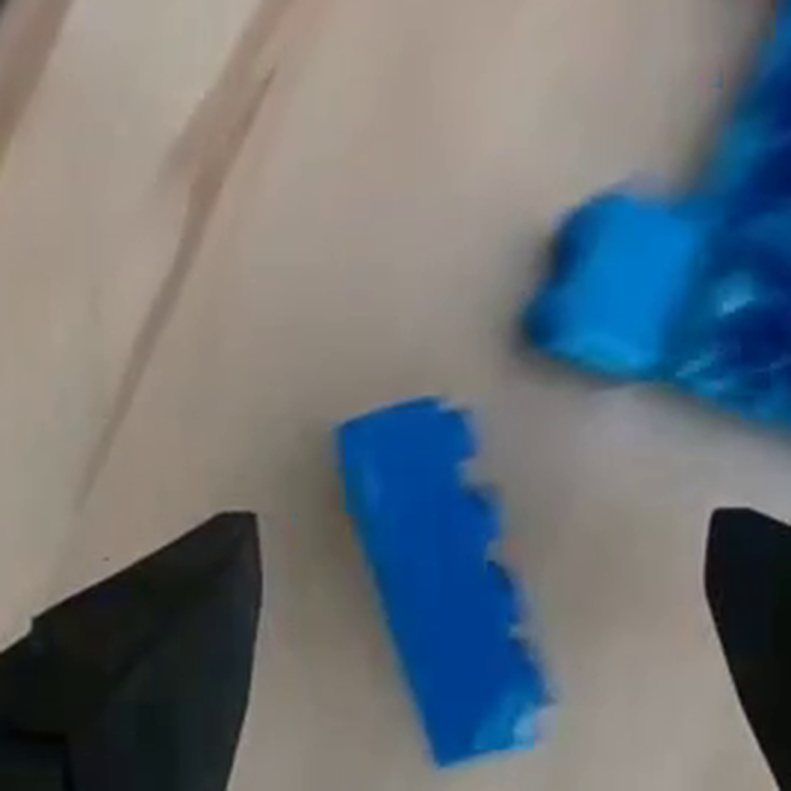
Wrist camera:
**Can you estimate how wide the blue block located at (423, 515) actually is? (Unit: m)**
0.022 m

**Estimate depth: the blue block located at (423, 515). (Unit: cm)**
18.0 cm

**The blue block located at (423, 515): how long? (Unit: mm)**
66 mm

